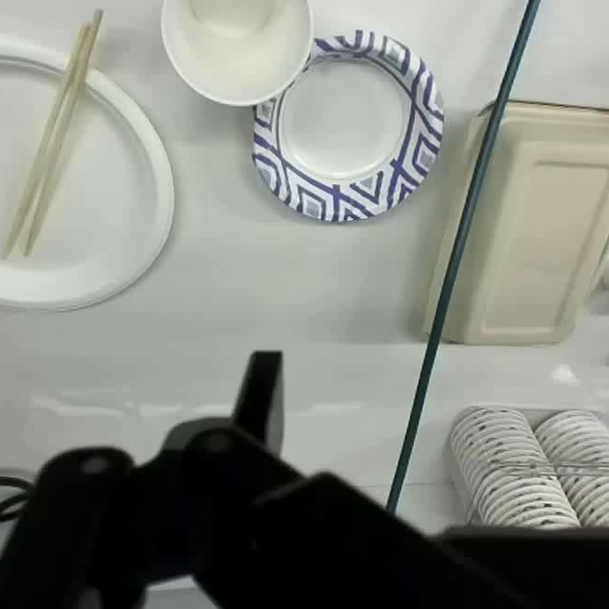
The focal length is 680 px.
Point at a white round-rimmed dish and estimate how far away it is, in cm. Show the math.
Location: (349, 131)
Opposite edges: (286, 203), (417, 56)
Span in the image = sqrt((417 - 286)^2 + (203 - 56)^2) = 197 px
True span ≈ 15.0 cm
Distance from the camera = focal length * true span / span in the image = 680 * 15.0 / 197 = 51.8 cm
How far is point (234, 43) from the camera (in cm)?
50.4
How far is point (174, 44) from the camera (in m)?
0.455
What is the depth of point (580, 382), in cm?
77.4
